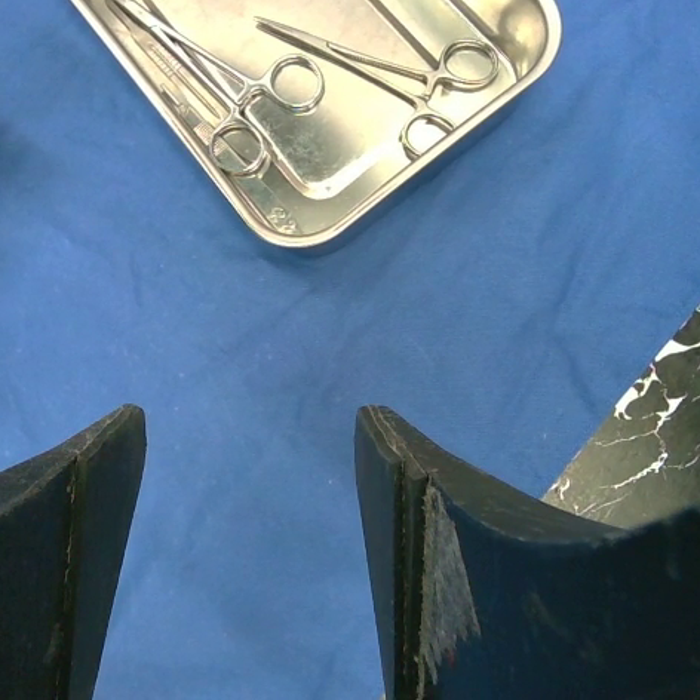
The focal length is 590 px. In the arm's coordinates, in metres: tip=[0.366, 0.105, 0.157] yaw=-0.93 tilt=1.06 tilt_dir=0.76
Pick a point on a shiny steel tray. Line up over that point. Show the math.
Shiny steel tray: pixel (335, 154)
Where the gripper would land: (311, 430)
Gap right in the picture ≈ 0.013 m
Gap up in the picture ≈ 0.138 m
Picture right, in the arm's axes = (cos(yaw), sin(yaw)) = (cos(-0.93), sin(-0.93)) = (0.598, -0.802)
Picture up, in the arm's axes = (-sin(yaw), cos(yaw)) = (0.802, 0.598)
Move = gap right × picture right + gap up × picture up = 0.013 × (0.598, -0.802) + 0.138 × (0.802, 0.598) = (0.118, 0.072) m
Target = tip + move = (0.366, 0.105) + (0.118, 0.072) = (0.484, 0.177) m
Distance to move = √(0.118² + 0.072²) = 0.138 m
Already lined up (within 0.02 m)? 0.138 ≥ 0.02, so no
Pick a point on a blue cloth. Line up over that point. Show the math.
Blue cloth: pixel (518, 285)
Where the gripper would land: (311, 430)
Gap right in the picture ≈ 0.096 m
Gap up in the picture ≈ 0.065 m
Picture right, in the arm's axes = (cos(yaw), sin(yaw)) = (cos(-0.93), sin(-0.93)) = (0.598, -0.802)
Picture up, in the arm's axes = (-sin(yaw), cos(yaw)) = (0.802, 0.598)
Move = gap right × picture right + gap up × picture up = 0.096 × (0.598, -0.802) + 0.065 × (0.802, 0.598) = (0.110, -0.038) m
Target = tip + move = (0.366, 0.105) + (0.110, -0.038) = (0.476, 0.067) m
Distance to move = √(0.110² + (-0.038)²) = 0.116 m
Already lined up (within 0.02 m)? 0.116 ≥ 0.02, so no
